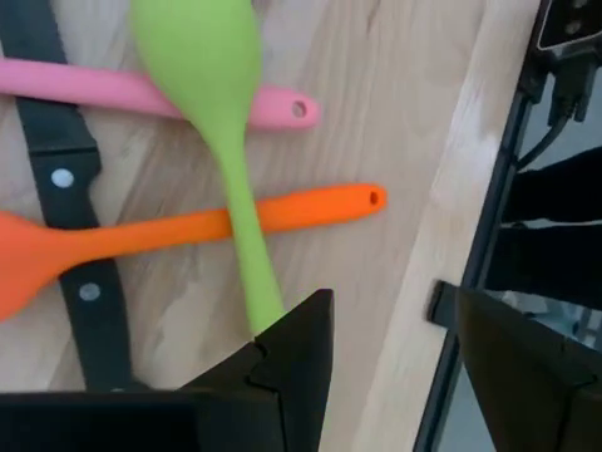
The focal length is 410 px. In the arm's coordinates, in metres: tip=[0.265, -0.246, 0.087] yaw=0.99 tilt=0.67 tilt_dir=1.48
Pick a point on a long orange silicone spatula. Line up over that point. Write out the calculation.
Long orange silicone spatula: pixel (9, 252)
Going straight down, the gripper lands at: (266, 264)
Offset right in the image ≈ -0.087 m
Offset up in the image ≈ 0.012 m
Image right, in the arm's axes = (cos(yaw), sin(yaw)) = (cos(0.99), sin(0.99)) = (0.549, 0.836)
Image up, in the arm's axes = (-sin(yaw), cos(yaw)) = (-0.836, 0.549)
Move = offset right × image right + offset up × image up = -0.087 × (0.549, 0.836) + 0.012 × (-0.836, 0.549) = (-0.058, -0.066) m
New position = tip + move = (0.265, -0.246) + (-0.058, -0.066) = (0.207, -0.312) m
Distance to move = √((-0.058)² + (-0.066)²) = 0.088 m
Lined up already (within 0.02 m)? 0.088 ≥ 0.02, so no
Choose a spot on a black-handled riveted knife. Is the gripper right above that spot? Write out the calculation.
Black-handled riveted knife: pixel (63, 146)
Going straight down, the gripper lands at: (266, 264)
Offset right in the image ≈ -0.072 m
Offset up in the image ≈ 0.046 m
Image right, in the arm's axes = (cos(yaw), sin(yaw)) = (cos(0.99), sin(0.99)) = (0.549, 0.836)
Image up, in the arm's axes = (-sin(yaw), cos(yaw)) = (-0.836, 0.549)
Move = offset right × image right + offset up × image up = -0.072 × (0.549, 0.836) + 0.046 × (-0.836, 0.549) = (-0.078, -0.035) m
New position = tip + move = (0.265, -0.246) + (-0.078, -0.035) = (0.187, -0.281) m
Distance to move = √((-0.078)² + (-0.035)²) = 0.085 m
Lined up (within 0.02 m)? 0.085 ≥ 0.02, so no
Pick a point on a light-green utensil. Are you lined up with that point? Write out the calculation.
Light-green utensil: pixel (198, 42)
Going straight down, the gripper lands at: (266, 264)
Offset right in the image ≈ -0.035 m
Offset up in the image ≈ 0.080 m
Image right, in the arm's axes = (cos(yaw), sin(yaw)) = (cos(0.99), sin(0.99)) = (0.549, 0.836)
Image up, in the arm's axes = (-sin(yaw), cos(yaw)) = (-0.836, 0.549)
Move = offset right × image right + offset up × image up = -0.035 × (0.549, 0.836) + 0.080 × (-0.836, 0.549) = (-0.086, 0.015) m
New position = tip + move = (0.265, -0.246) + (-0.086, 0.015) = (0.179, -0.231) m
Distance to move = √((-0.086)² + 0.015²) = 0.087 m
Lined up (within 0.02 m)? 0.087 ≥ 0.02, so no
